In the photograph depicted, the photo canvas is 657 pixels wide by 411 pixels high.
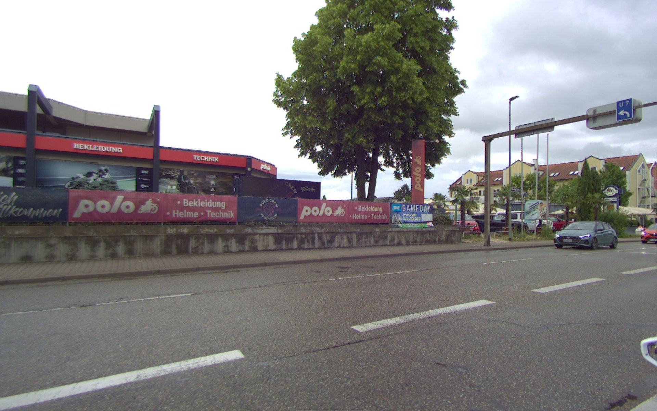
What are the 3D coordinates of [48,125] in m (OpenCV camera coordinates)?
(-24.75, -6.95, 29.47)

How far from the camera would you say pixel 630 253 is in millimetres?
13399

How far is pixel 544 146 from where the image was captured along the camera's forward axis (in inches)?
998

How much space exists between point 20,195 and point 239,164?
19.9 meters

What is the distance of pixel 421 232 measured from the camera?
17.4 m

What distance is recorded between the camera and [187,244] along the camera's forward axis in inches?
452

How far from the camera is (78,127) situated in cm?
3060

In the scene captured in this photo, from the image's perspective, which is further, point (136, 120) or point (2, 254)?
point (136, 120)

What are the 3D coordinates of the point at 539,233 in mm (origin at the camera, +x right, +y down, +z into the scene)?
(14977, 1782, 24262)

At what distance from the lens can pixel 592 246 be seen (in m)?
17.0

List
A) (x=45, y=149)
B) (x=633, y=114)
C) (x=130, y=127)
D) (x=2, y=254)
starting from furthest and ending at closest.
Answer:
(x=130, y=127), (x=45, y=149), (x=633, y=114), (x=2, y=254)

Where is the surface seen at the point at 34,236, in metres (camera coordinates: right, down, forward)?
(-8.28, 0.76, 9.41)

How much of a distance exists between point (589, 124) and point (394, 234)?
9168 mm

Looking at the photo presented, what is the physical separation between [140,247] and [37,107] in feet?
80.2

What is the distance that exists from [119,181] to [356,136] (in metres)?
17.9

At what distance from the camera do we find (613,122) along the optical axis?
13.5 m

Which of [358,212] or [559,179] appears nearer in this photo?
[358,212]

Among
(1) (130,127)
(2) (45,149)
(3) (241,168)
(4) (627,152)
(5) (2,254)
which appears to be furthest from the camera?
(4) (627,152)

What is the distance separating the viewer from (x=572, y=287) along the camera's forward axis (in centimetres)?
680

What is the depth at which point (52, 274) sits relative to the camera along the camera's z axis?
7.90 m

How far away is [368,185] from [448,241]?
22.7 feet

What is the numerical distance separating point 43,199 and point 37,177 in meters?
17.0

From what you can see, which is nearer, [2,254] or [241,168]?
[2,254]
